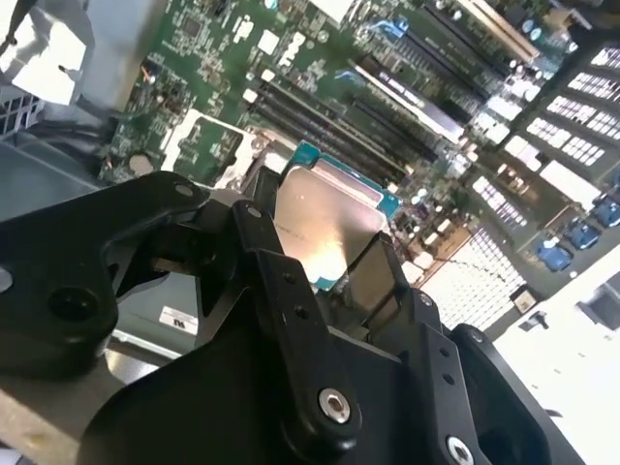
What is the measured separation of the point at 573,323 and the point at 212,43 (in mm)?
529

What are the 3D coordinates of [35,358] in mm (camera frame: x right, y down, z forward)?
(-40, 18, 55)

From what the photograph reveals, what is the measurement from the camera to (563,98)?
0.296m

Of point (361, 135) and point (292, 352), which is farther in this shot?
point (361, 135)

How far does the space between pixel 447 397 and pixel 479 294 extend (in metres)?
0.252

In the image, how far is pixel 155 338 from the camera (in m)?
0.264

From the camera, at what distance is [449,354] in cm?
9.0

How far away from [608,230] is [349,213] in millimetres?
197

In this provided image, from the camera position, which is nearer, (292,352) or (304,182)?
(292,352)

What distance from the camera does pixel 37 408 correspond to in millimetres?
53

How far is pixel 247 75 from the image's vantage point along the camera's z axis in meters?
0.299

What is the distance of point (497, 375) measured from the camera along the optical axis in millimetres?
98

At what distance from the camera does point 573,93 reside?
29.0 cm

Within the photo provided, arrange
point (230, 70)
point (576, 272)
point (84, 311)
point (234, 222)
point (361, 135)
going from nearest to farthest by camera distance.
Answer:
point (84, 311) → point (234, 222) → point (576, 272) → point (230, 70) → point (361, 135)

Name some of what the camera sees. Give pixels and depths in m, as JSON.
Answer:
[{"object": "cpu", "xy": [325, 218], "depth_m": 0.143}]

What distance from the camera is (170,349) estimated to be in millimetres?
258

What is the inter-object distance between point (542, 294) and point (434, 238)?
133 mm

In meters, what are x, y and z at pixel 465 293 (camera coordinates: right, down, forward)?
(0.130, 0.051, 0.317)
